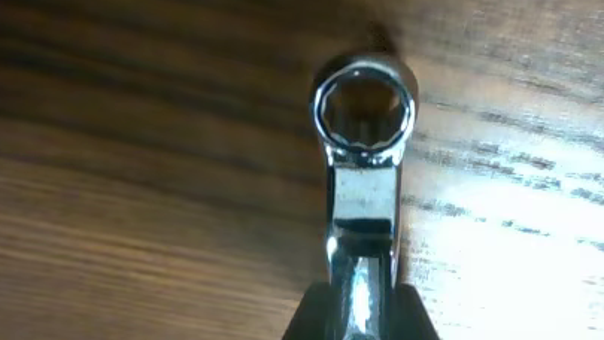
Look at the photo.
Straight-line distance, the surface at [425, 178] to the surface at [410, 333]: 1.1 in.
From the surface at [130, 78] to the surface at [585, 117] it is 3.0 in.
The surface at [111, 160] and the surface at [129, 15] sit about 1.1 in from each other.
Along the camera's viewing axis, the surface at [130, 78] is 3.3 in out.
